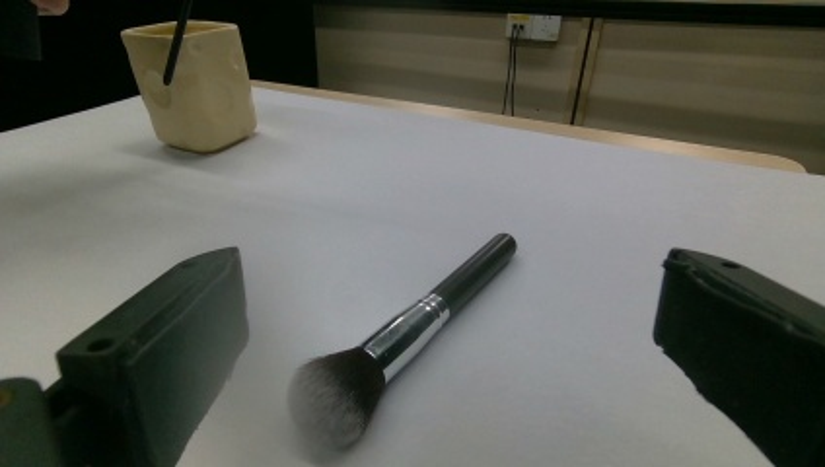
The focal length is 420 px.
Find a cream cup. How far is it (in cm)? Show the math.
Location: (199, 92)
Edge pixels: (140, 95), (245, 60)
Size in the image = sqrt((245 - 140)**2 + (95 - 60)**2) = 111 px
Real size ~ 10.3 cm
Distance from the camera = focal length * real size / size in the image = 420 * 10.3 / 111 = 39.0 cm
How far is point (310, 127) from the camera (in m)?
0.48
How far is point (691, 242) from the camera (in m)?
0.28
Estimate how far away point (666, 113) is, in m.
1.35
